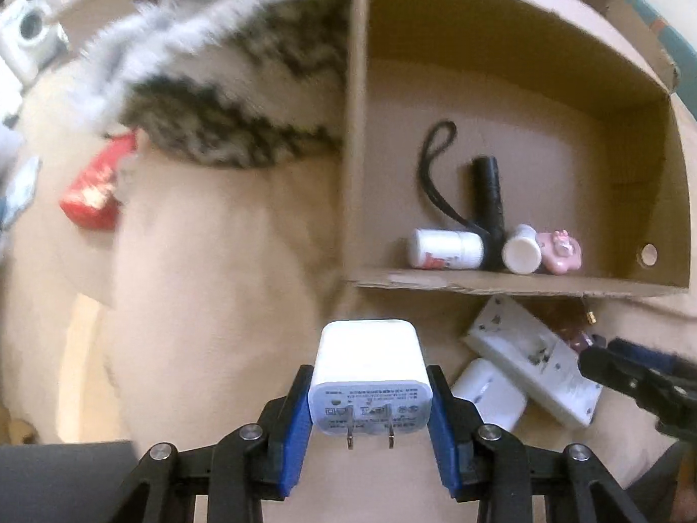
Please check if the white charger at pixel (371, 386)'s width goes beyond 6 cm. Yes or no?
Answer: no
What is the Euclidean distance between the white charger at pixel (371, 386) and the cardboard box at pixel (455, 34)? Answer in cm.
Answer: 23.1
